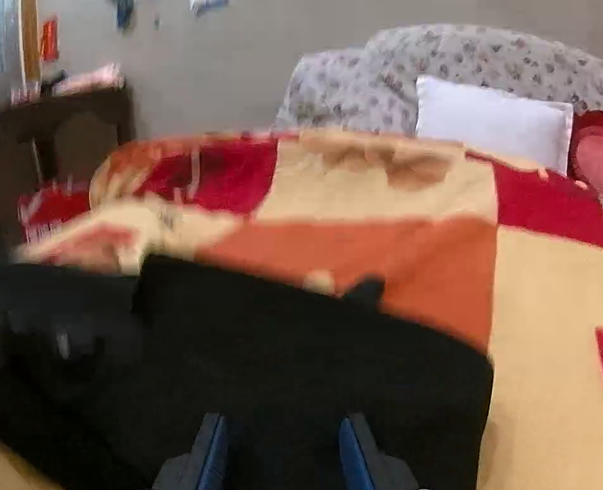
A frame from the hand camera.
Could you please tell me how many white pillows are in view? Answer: One white pillow
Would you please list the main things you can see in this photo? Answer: There is a black cloth item, a colourful blanket, a pillow, a floral-patterned cover, a dark wooden table, a wall and the tips of the gripper.
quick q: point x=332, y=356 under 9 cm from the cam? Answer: nope
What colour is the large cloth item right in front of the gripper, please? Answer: Black
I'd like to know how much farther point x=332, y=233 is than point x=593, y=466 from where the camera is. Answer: The additional distance from the camera to point x=332, y=233, beyond point x=593, y=466, is 21.8 cm.
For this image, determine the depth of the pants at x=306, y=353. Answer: From the viewpoint of this photo, the pants at x=306, y=353 is 15.2 cm away.
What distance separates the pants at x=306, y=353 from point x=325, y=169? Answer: In the real scene, the pants at x=306, y=353 and point x=325, y=169 are separated by 30.8 cm, point to point.
